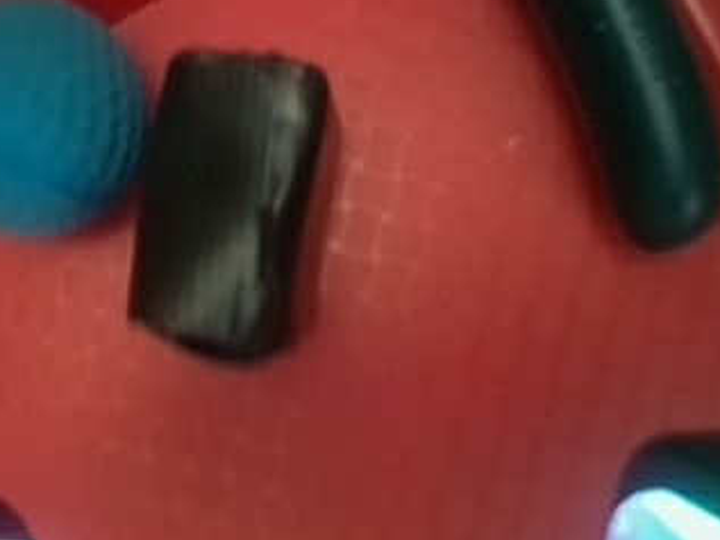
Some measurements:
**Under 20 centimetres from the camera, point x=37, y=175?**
Yes

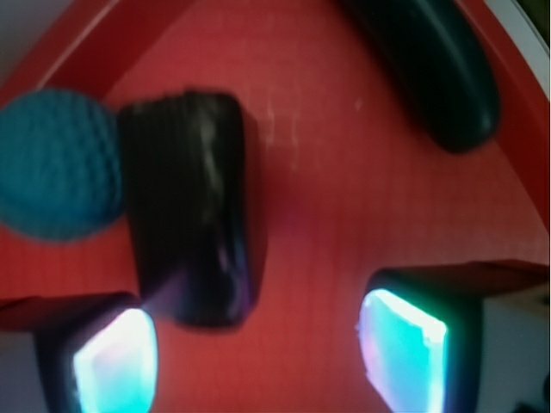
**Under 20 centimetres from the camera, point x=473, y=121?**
Yes

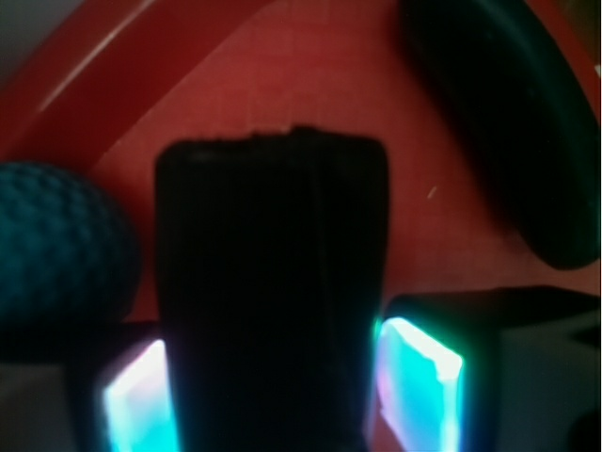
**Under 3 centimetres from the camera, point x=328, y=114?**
No

